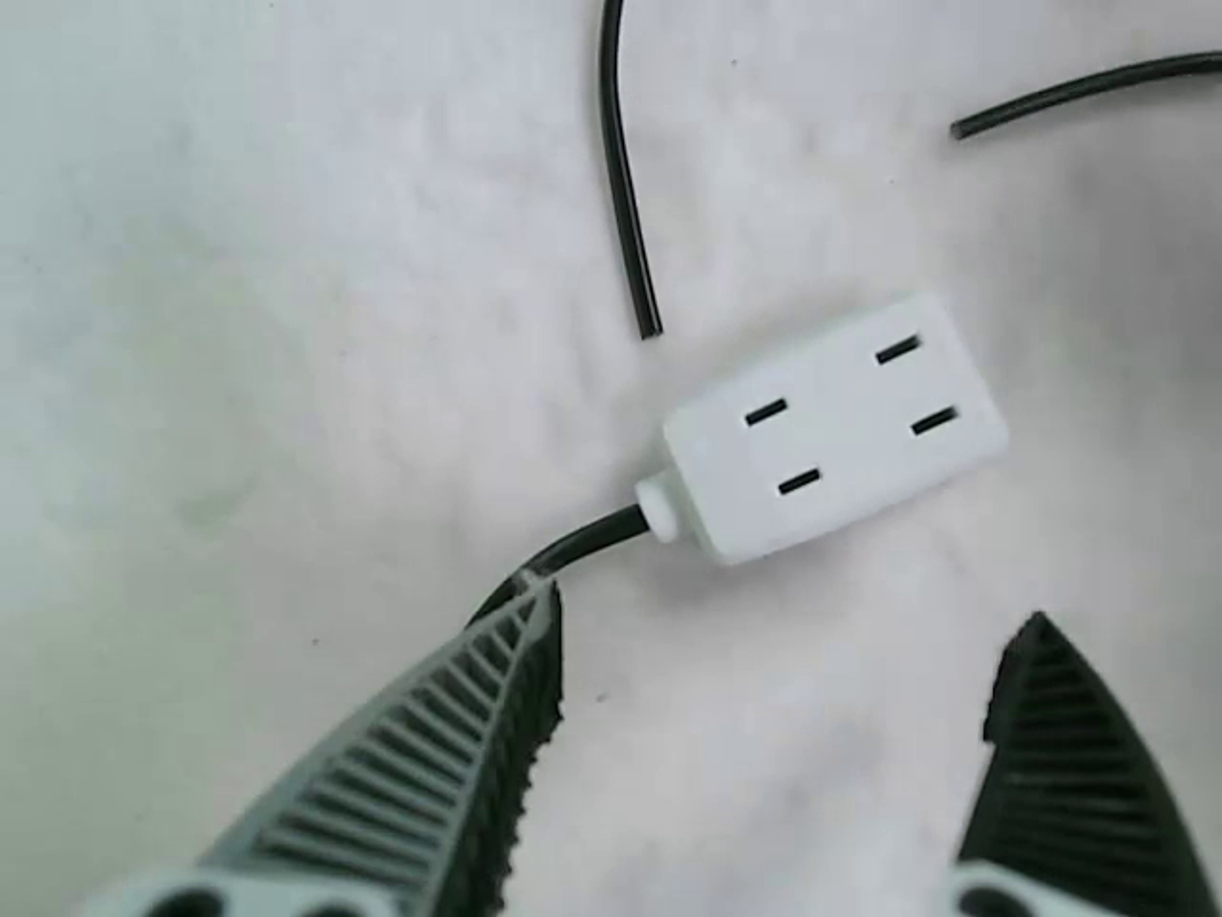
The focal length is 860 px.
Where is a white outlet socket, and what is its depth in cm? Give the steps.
Position in the image: (837, 426)
Opposite edges: (643, 510), (975, 365)
Span in the image = √((975 - 643)² + (510 - 365)²) = 362 px
Actual span ≈ 5.5 cm
Depth = focal length · actual span / span in the image = 860 · 5.5 / 362 = 13.1 cm
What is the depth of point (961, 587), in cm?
14.3
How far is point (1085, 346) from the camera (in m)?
0.14
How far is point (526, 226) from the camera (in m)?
0.16
